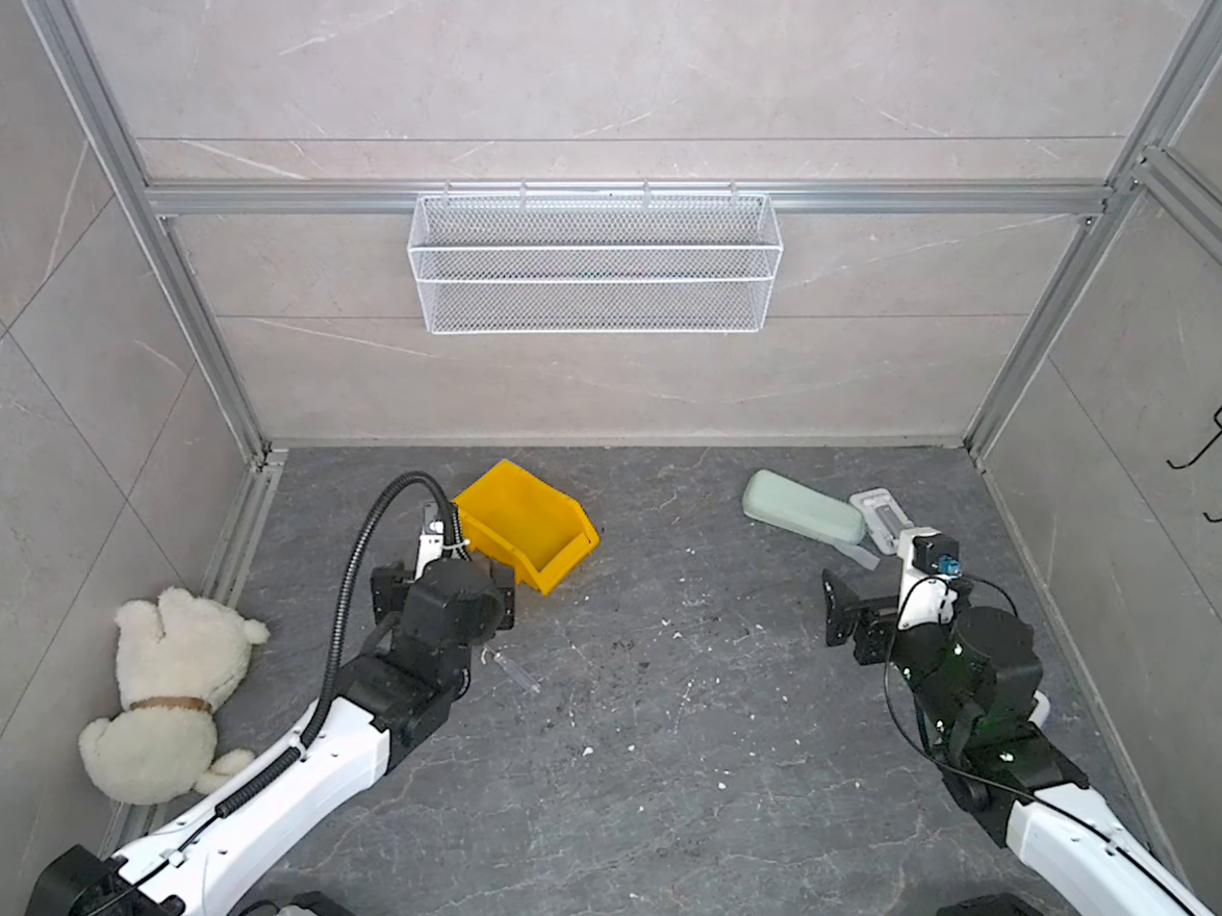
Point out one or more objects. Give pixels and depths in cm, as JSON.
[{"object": "white wire mesh basket", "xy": [467, 276], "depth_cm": 95.8}]
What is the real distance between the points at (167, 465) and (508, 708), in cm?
56.4
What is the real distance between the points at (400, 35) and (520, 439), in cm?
59.9
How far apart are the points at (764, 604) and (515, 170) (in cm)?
64.9
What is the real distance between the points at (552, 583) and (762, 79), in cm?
65.5
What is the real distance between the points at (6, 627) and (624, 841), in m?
0.67
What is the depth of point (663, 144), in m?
0.90
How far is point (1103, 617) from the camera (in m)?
1.00
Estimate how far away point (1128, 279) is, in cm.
95.8
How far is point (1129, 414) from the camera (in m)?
0.95
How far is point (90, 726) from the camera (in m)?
0.85
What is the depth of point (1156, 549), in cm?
90.9
